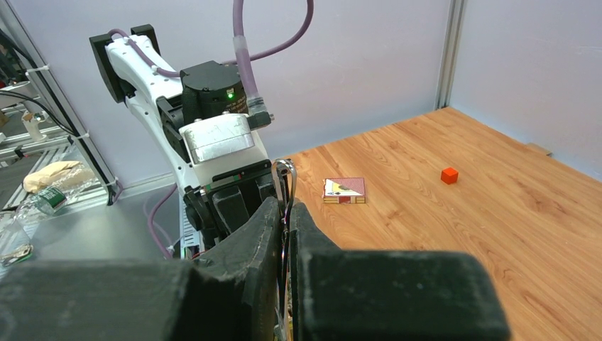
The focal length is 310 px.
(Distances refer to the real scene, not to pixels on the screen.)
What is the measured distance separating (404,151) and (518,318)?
17.60 inches

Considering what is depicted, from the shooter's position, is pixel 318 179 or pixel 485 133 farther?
pixel 485 133

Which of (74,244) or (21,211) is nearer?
(74,244)

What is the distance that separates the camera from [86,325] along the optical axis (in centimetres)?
2.9

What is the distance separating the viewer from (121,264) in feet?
0.11

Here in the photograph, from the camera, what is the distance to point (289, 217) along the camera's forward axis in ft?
0.40

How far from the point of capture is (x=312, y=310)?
1.18 inches

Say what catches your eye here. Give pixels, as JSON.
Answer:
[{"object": "keyring wire", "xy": [287, 171]}]

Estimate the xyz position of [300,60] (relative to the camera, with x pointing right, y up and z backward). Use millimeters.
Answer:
(7, 281, -792)

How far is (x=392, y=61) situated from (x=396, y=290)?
94.1 cm

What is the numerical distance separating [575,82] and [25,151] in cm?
159.2

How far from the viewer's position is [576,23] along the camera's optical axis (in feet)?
1.98

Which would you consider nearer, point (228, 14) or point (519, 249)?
point (519, 249)

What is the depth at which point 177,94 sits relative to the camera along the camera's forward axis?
1.240 feet

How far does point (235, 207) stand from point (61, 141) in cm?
114.6

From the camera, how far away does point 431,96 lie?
985 millimetres

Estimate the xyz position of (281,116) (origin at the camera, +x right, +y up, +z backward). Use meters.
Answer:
(-0.046, 0.146, -0.857)

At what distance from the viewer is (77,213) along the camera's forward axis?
2.462 feet
